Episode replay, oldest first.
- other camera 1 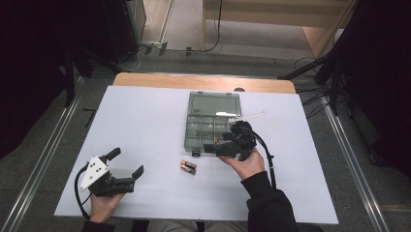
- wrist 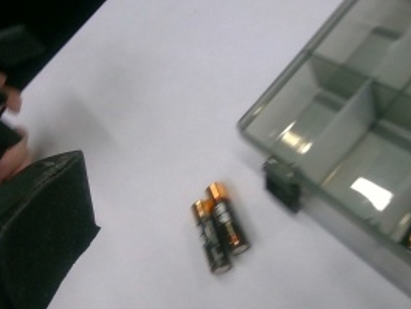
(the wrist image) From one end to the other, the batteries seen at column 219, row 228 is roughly 5.4 cm.
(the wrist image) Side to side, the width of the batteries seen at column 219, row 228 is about 2.6 cm.
